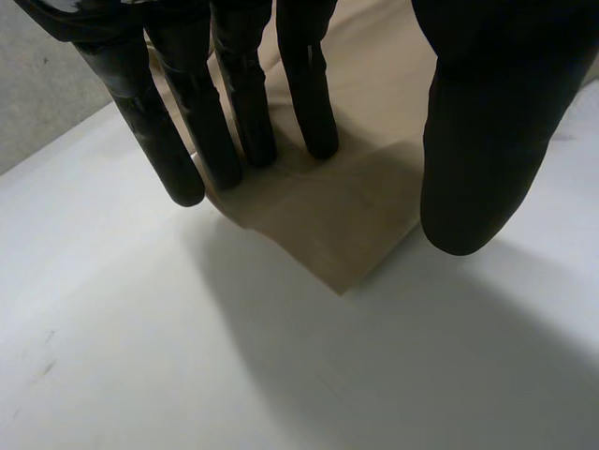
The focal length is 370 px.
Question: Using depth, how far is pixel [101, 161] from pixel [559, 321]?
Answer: They're about 549 mm apart.

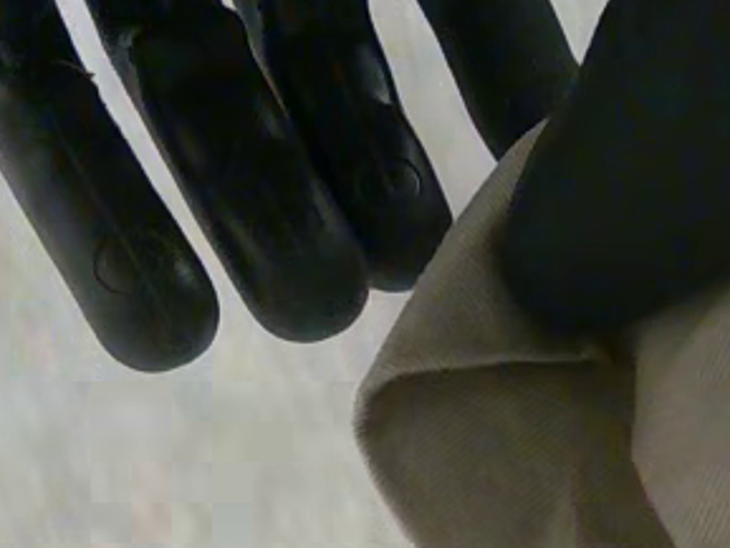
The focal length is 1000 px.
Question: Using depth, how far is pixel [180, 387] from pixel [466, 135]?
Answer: They're about 251 mm apart.

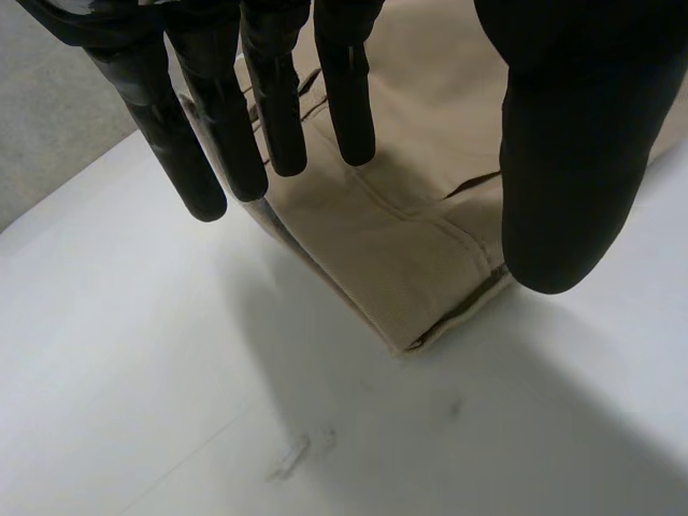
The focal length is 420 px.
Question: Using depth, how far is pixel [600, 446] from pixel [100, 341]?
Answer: They're about 376 mm apart.

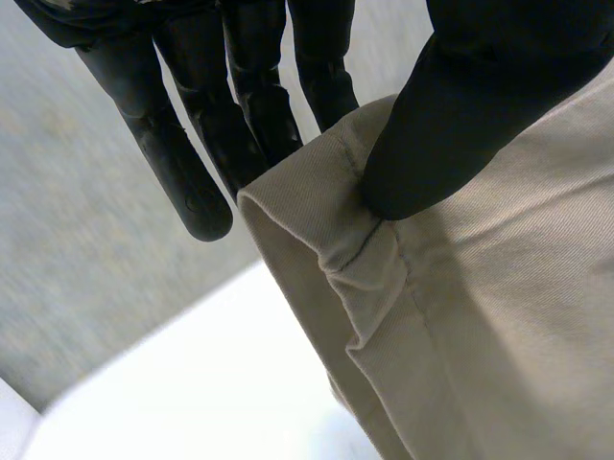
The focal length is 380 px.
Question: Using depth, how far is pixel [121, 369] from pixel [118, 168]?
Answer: They're about 367 mm apart.

